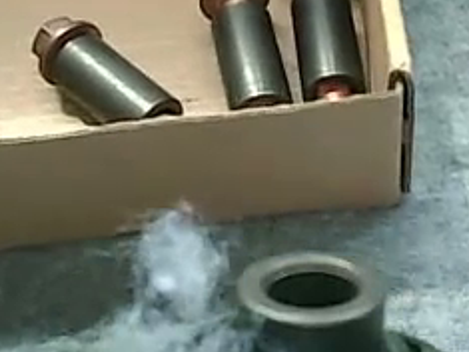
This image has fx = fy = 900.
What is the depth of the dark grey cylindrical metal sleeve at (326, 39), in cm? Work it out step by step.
Actual span ≈ 1.7 cm
Edges: (295, 44), (356, 35)
Span in the image = √((356 − 295)² + (44 − 35)²) = 62 px
Distance from the camera = focal length × actual span ÷ span in the image = 900 × 1.7 ÷ 62 = 24.7 cm
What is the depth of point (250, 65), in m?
0.244
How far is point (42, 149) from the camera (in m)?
0.198
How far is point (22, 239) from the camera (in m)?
0.232
